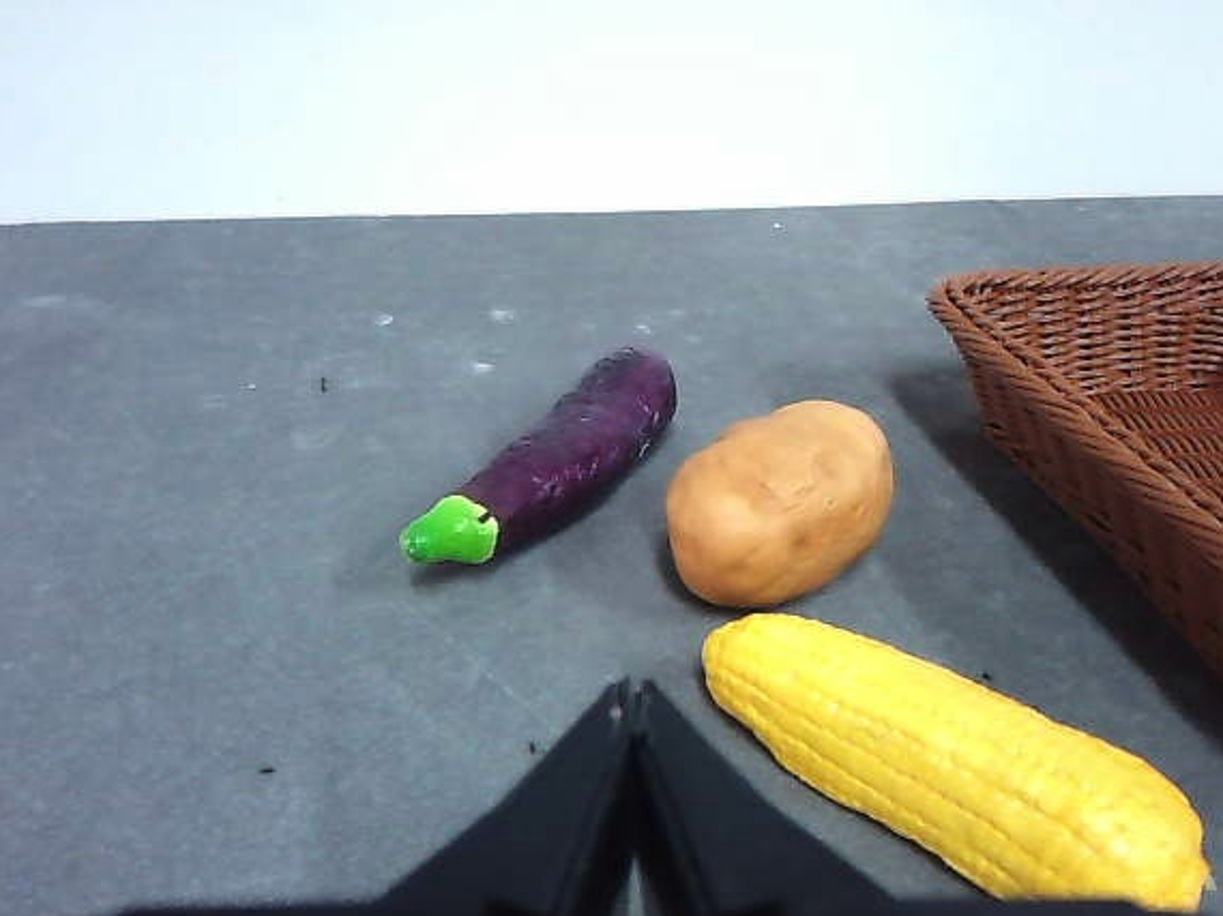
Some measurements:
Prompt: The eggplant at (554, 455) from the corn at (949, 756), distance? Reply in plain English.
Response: The straight-line distance between the eggplant and the corn is 0.184 metres.

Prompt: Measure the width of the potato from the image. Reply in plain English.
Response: Side to side, the width of the potato is about 0.084 metres.

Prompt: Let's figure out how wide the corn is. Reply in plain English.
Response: The real width of the corn is roughly 0.044 metres.

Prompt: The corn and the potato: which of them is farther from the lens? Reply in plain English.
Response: For the corn versus the potato, the deeper object is the potato.

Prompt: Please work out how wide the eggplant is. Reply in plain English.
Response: The eggplant is roughly 0.037 metres across.

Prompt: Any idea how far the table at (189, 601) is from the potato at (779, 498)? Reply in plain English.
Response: The vector from the table to the potato has a length of 0.201 metres.

